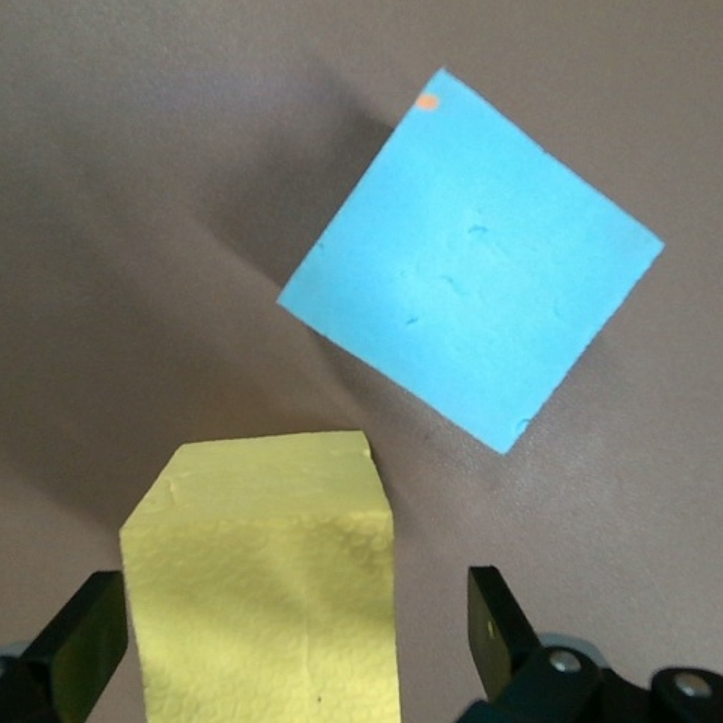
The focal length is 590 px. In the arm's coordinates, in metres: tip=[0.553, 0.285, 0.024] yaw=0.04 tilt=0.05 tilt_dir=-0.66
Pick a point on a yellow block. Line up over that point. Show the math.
Yellow block: pixel (258, 543)
Where the gripper would land: (298, 576)
Gap right in the image ≈ -0.007 m
Gap up in the image ≈ 0.026 m
Image right, in the arm's axes = (cos(yaw), sin(yaw)) = (cos(0.04), sin(0.04)) = (0.999, 0.040)
Image up, in the arm's axes = (-sin(yaw), cos(yaw)) = (-0.040, 0.999)
Move = gap right · image right + gap up · image up = -0.007 · (0.999, 0.040) + 0.026 · (-0.040, 0.999) = (-0.008, 0.026) m
Target = tip + move = (0.553, 0.285) + (-0.008, 0.026) = (0.545, 0.311) m
Distance to move = √((-0.008)² + 0.026²) = 0.027 m
Lined up to begin with (within 0.02 m)? 0.027 ≥ 0.02, so no
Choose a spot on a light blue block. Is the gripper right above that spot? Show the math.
Light blue block: pixel (472, 264)
Where the gripper would land: (298, 576)
Gap right in the image ≈ 0.039 m
Gap up in the image ≈ 0.085 m
Image right, in the arm's axes = (cos(yaw), sin(yaw)) = (cos(0.04), sin(0.04)) = (0.999, 0.040)
Image up, in the arm's axes = (-sin(yaw), cos(yaw)) = (-0.040, 0.999)
Move = gap right · image right + gap up · image up = 0.039 · (0.999, 0.040) + 0.085 · (-0.040, 0.999) = (0.036, 0.086) m
Target = tip + move = (0.553, 0.285) + (0.036, 0.086) = (0.589, 0.371) m
Distance to move = √(0.036² + 0.086²) = 0.093 m
Lined up (within 0.02 m)? 0.093 ≥ 0.02, so no
